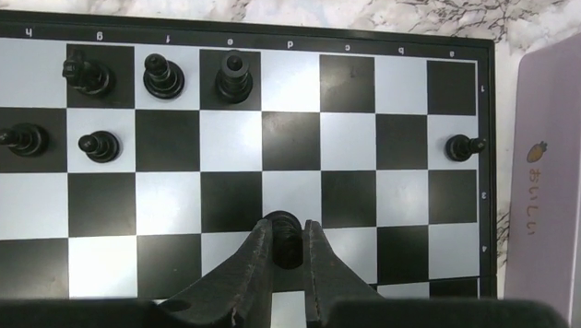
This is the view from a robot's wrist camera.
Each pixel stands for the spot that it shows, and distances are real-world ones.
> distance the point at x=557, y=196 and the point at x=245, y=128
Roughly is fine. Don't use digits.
One hundred seventy-seven millimetres
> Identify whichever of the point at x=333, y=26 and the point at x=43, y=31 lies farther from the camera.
The point at x=333, y=26
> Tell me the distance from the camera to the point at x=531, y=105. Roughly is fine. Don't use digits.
Two hundred forty-one millimetres
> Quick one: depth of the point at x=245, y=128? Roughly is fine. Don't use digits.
Two hundred eleven millimetres
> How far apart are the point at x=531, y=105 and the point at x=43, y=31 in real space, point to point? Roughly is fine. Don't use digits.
Two hundred seventy-four millimetres
